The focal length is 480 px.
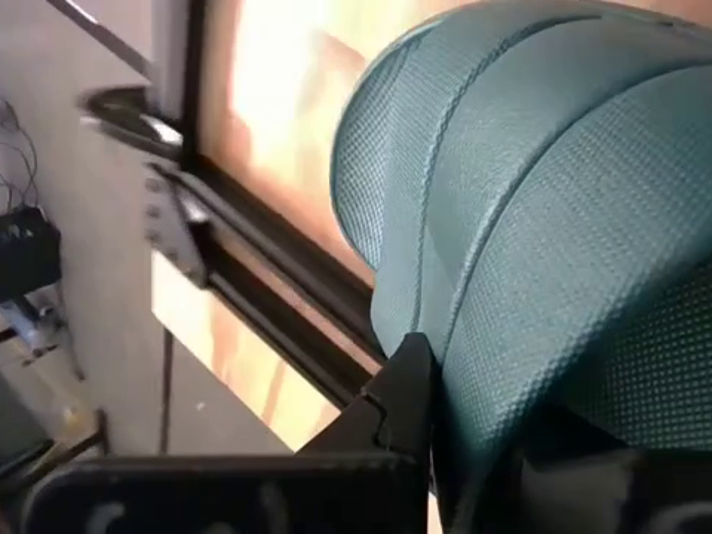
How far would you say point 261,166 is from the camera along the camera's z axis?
26.2 cm

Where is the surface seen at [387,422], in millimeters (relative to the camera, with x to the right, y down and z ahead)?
(4, 21, 65)

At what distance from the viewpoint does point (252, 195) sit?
0.900 ft

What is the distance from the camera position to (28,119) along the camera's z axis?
238.2 centimetres

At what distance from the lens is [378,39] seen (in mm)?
187

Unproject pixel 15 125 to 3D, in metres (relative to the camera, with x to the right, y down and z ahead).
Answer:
(-1.682, -0.702, 2.502)

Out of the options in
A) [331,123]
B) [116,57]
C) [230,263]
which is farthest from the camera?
[116,57]

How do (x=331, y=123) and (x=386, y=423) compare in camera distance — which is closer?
(x=386, y=423)

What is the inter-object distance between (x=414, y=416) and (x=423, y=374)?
0.02 m

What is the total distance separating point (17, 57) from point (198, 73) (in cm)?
258.5

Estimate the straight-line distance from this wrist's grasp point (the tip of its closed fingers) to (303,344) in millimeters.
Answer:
176

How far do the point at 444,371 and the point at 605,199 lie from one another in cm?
4.0

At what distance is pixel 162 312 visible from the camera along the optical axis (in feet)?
1.35

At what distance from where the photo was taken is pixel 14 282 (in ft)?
9.24

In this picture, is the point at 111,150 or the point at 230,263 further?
the point at 111,150

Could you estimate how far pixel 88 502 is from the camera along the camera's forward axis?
1.46 inches

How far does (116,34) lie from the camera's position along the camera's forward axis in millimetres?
1773

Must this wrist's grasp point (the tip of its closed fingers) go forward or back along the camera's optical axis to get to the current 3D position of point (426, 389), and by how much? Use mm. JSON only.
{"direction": "back", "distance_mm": 32}

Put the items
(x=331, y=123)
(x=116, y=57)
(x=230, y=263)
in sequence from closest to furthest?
1. (x=331, y=123)
2. (x=230, y=263)
3. (x=116, y=57)

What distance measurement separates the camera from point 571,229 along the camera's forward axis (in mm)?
66

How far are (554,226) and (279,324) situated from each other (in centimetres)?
23.1

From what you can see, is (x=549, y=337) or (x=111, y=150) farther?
(x=111, y=150)

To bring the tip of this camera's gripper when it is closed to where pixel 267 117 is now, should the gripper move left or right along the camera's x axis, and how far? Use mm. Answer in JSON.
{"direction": "left", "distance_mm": 62}

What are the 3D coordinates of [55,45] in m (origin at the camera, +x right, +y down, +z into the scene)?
(-1.203, -0.892, 2.020)

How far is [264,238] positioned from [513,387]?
8.11 inches

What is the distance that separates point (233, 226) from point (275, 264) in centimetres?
3.3

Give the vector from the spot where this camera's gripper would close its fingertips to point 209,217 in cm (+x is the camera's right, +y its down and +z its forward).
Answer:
(-10.1, -4.8, 17.3)
